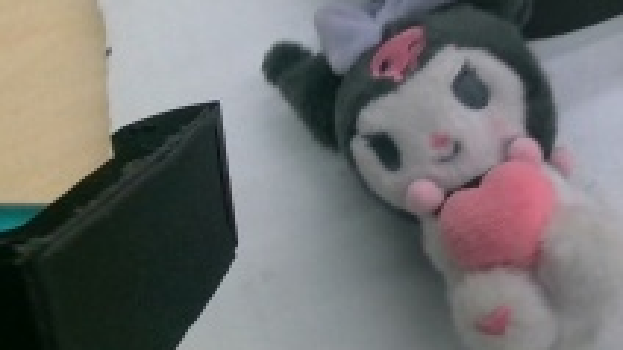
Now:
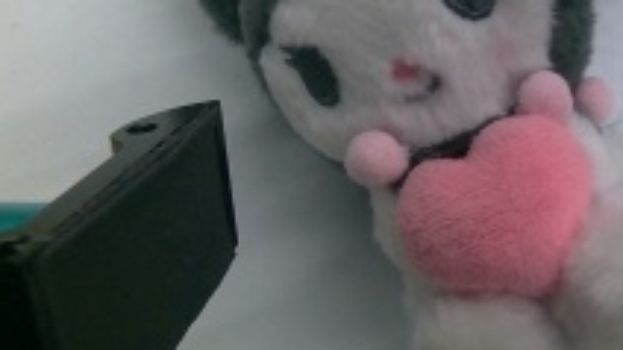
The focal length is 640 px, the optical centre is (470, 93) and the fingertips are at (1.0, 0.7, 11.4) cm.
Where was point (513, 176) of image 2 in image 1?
[504, 191]
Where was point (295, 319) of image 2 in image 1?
[377, 337]
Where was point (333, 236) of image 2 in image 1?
[401, 279]
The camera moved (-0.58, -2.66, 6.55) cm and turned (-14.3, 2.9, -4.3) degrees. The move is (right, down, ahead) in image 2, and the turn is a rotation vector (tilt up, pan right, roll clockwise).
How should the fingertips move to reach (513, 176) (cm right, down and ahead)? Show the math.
Match in image 1: (504, 191)
Lens distortion: small
Without the rotation = (504, 191) rotated by (14.3, -2.9, 4.3) degrees = (470, 31)
Shift in y = 31 - 176 = -145 px
Pixels from centre = 31 - 93 = -62 px
Depth = (focal length * move down - pixels from centre * move ahead) / shift = (640 * (-2.66) - (-62) * 6.55) / (-145) = (-1702.4 - (-406.1)) / (-145) = -1296.3 / (-145) = 8.9 cm
Right of the camera = (x - centre x) * depth / focal length = (513 - 470) * 8.9 / 640 = 0.6 cm
Down from the camera = (y - centre y) * depth / focal length = (176 - 93) * 8.9 / 640 = 1.2 cm
Offset = (right, down, depth) - fingertips = (0.6, 1.2, 8.9) - (1.0, 0.7, 11.4) = (-0.4, 0.5, -2.5) cm
Between the fingers? yes
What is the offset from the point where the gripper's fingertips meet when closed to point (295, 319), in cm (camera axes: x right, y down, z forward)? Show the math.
Match in image 1: (377, 337)
Lens distortion: small
Without the rotation = (377, 337) rotated by (14.3, -2.9, 4.3) degrees = (339, 160)
Shift in y = 160 - 319 = -159 px
Pixels from centre = 160 - 93 = 67 px
Depth = (focal length * move down - pixels from centre * move ahead) / shift = (640 * (-2.66) - 67 * 6.55) / (-159) = (-1702.4 - 438.85) / (-159) = -2141.25 / (-159) = 13.5 cm
Right of the camera = (x - centre x) * depth / focal length = (295 - 470) * 13.5 / 640 = -3.7 cm
Down from the camera = (y - centre y) * depth / focal length = (319 - 93) * 13.5 / 640 = 4.8 cm
Offset = (right, down, depth) - fingertips = (-3.7, 4.8, 13.5) - (1.0, 0.7, 11.4) = (-4.7, 4.1, 2.1) cm
Between the fingers? no
